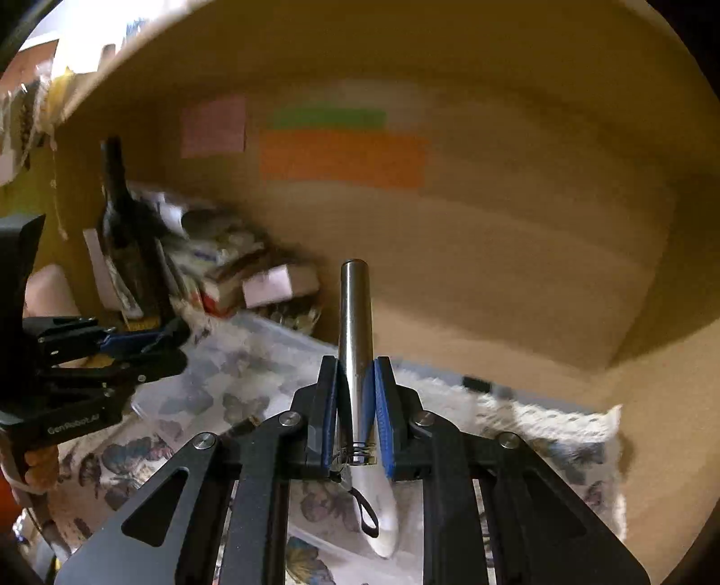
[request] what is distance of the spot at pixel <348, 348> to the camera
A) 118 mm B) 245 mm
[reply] A
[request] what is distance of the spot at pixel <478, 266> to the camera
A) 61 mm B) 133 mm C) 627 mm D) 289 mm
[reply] D
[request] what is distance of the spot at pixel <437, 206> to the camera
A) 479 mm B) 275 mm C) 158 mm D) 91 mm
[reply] B
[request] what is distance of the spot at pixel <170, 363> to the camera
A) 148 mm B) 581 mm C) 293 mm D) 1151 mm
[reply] A
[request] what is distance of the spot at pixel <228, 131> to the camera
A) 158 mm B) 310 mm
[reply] B
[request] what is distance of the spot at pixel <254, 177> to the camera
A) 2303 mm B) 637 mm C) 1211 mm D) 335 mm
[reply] D
